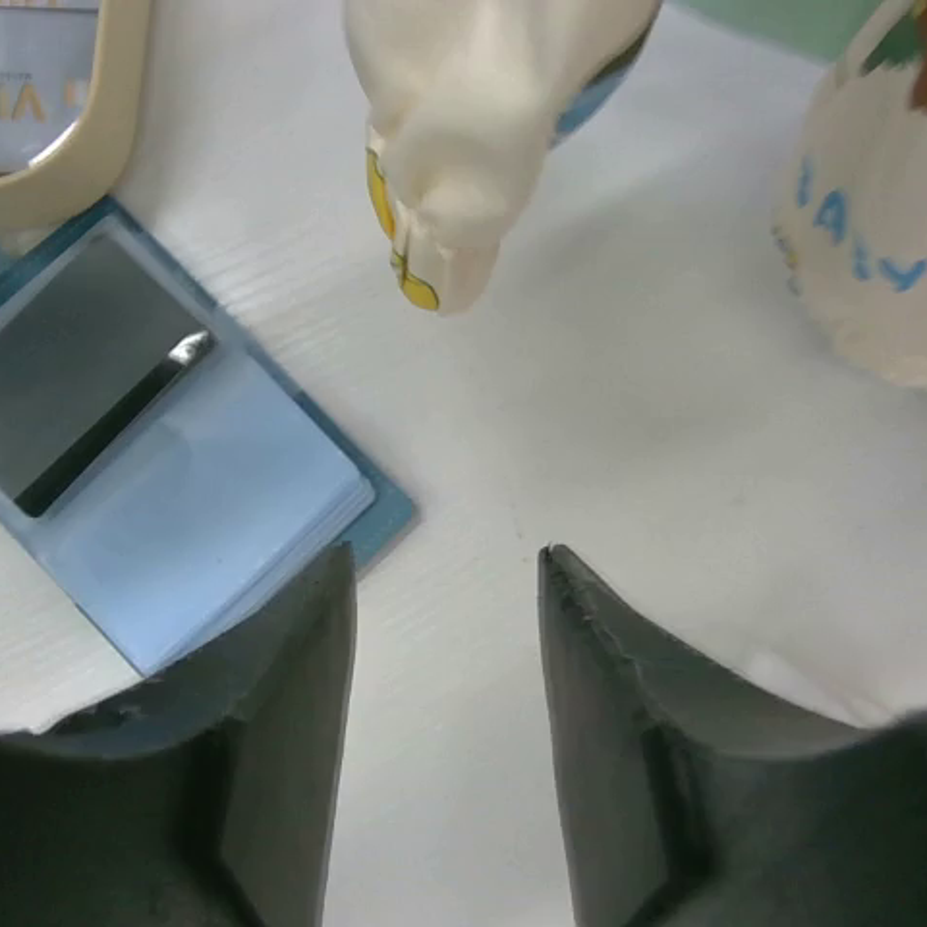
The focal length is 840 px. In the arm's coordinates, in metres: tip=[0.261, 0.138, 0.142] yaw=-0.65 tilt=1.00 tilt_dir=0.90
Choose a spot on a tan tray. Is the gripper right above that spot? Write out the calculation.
Tan tray: at (39, 194)
Going straight down, the gripper lands at: (437, 560)
Offset right in the image ≈ -0.134 m
Offset up in the image ≈ 0.122 m
Image right, in the arm's axes = (cos(yaw), sin(yaw)) = (cos(-0.65), sin(-0.65)) = (0.796, -0.605)
Image up, in the arm's axes = (-sin(yaw), cos(yaw)) = (0.605, 0.796)
Move = offset right * image right + offset up * image up = -0.134 * (0.796, -0.605) + 0.122 * (0.605, 0.796) = (-0.033, 0.178) m
Goal = tip + move = (0.261, 0.138) + (-0.033, 0.178) = (0.228, 0.316) m
Distance to move = sqrt((-0.033)^2 + 0.178^2) = 0.181 m
Lined up (within 0.02 m)? 0.181 >= 0.02, so no
